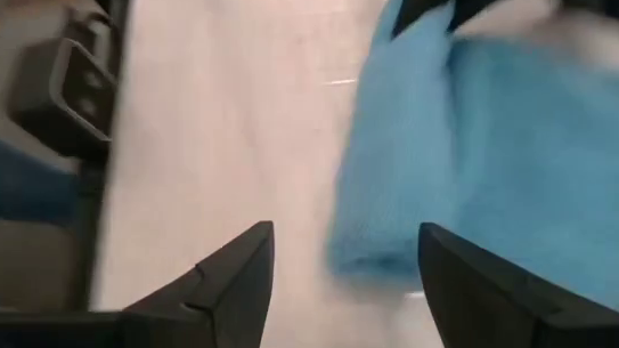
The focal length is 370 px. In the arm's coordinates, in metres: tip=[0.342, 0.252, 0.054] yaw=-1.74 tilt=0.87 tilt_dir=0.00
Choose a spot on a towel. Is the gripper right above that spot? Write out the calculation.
Towel: at (512, 147)
Going straight down, the gripper lands at: (366, 279)
Error right in the picture ≈ 0.077 m
Error up in the picture ≈ 0.063 m
Picture right, in the arm's axes = (cos(yaw), sin(yaw)) = (cos(-1.74), sin(-1.74)) = (-0.168, -0.986)
Picture up, in the arm's axes = (-sin(yaw), cos(yaw)) = (0.986, -0.168)
Move = error right × picture right + error up × picture up = 0.077 × (-0.168, -0.986) + 0.063 × (0.986, -0.168) = (0.049, -0.087) m
Goal = tip + move = (0.342, 0.252) + (0.049, -0.087) = (0.391, 0.165) m
Distance to move = √(0.049² + (-0.087)²) = 0.100 m
Lined up (within 0.02 m)? 0.100 ≥ 0.02, so no
